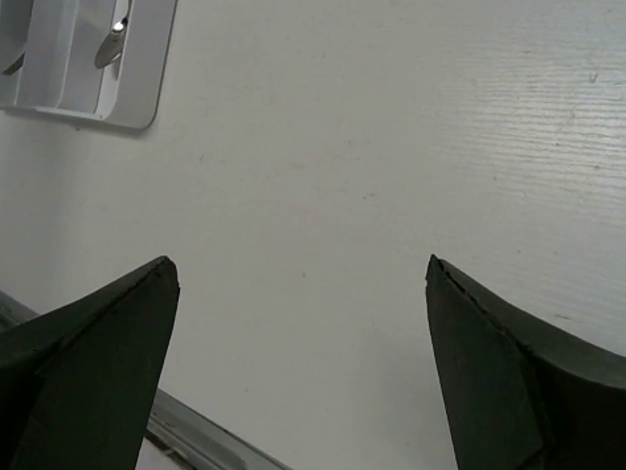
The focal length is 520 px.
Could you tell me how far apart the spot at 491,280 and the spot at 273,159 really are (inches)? A straight line from the spot at 491,280 to the spot at 273,159 would be 7.3 in long.
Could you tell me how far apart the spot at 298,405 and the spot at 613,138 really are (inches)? A straight line from the spot at 298,405 to the spot at 613,138 would be 10.3 in long.
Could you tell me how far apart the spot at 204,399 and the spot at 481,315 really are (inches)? A straight line from the spot at 204,399 to the spot at 481,315 would be 14.4 in long.
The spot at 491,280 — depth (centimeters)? From where the picture was taken, the spot at 491,280 is about 29.6 cm away.
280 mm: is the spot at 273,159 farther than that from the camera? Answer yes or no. Yes
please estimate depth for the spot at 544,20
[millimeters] In this image, the depth of the spot at 544,20 is roughly 283 mm.
